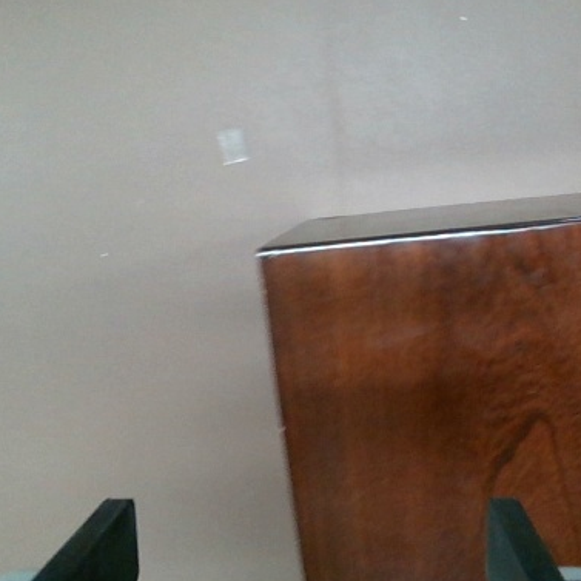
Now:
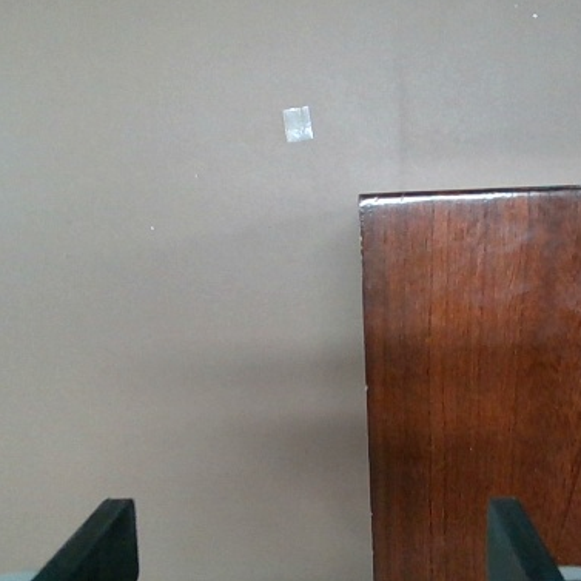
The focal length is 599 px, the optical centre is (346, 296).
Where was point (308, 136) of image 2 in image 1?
[245, 157]
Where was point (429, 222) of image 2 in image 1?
[327, 272]
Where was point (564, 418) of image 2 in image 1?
[472, 449]
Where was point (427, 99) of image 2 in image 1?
[360, 111]
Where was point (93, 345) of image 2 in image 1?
[61, 369]
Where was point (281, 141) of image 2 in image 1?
[219, 163]
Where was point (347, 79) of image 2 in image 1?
[279, 96]
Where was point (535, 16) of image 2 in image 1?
[464, 18]
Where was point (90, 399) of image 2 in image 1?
[64, 419]
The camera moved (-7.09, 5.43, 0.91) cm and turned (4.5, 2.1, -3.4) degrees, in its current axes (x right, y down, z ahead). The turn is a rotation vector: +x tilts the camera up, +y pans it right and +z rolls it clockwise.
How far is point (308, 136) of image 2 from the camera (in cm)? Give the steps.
In image 1: (245, 157)
Lens distortion: small
With the camera's turn undone = (245, 157) rotated by (-4.5, -2.1, 3.4) degrees = (231, 199)
Shift in x = 231 - 308 = -77 px
Pixels from centre = 231 - 346 = -115 px
Depth = (focal length * move right - pixels from centre * move ahead) / shift = (599 * (-7.09) - (-115) * 0.91) / (-77) = (-4246.91 - (-104.65)) / (-77) = -4142.26 / (-77) = 53.8 cm
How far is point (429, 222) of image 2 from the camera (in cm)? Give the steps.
In image 1: (327, 272)
Lens distortion: small
With the camera's turn undone = (327, 272) rotated by (-4.5, -2.1, 3.4) degrees = (305, 317)
Shift in x = 305 - 429 = -124 px
Pixels from centre = 305 - 346 = -41 px
Depth = (focal length * move right - pixels from centre * move ahead) / shift = (599 * (-7.09) - (-41) * 0.91) / (-124) = (-4246.91 - (-37.31)) / (-124) = -4209.6 / (-124) = 33.9 cm
